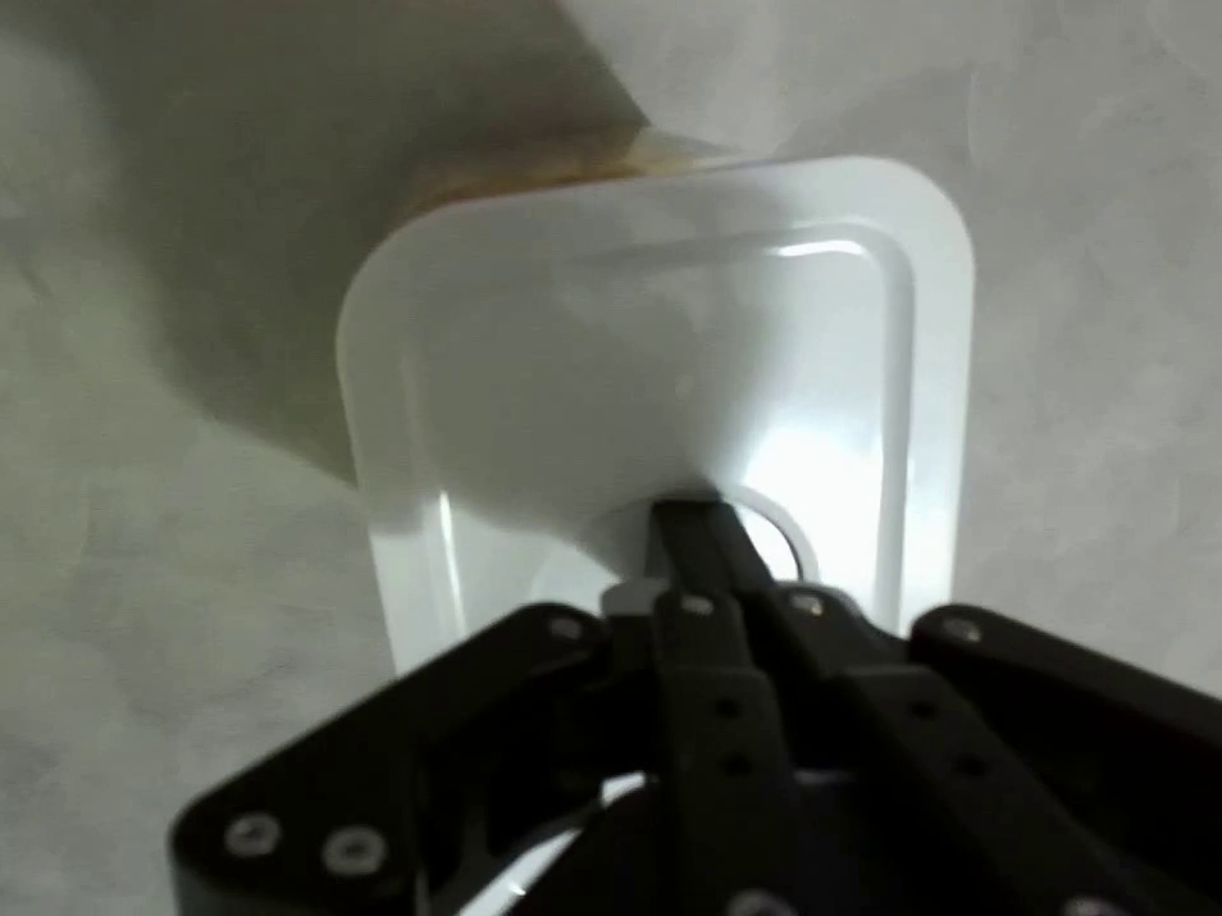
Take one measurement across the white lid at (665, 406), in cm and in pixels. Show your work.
Real size ≈ 10.7 cm
Opposite edges: (349, 426), (968, 388)
Size in the image = √((968 − 349)² + (426 − 388)²) = 620 px
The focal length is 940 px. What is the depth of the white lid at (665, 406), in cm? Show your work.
Depth = focal length × real size / size in the image = 940 × 10.7 / 620 = 16.2 cm
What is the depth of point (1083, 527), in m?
0.378
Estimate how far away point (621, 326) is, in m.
0.157
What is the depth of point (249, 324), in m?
0.307
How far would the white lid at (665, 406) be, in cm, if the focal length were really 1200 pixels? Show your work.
Depth = focal length × real size / size in the image = 1200 × 10.7 / 620 = 20.7 cm
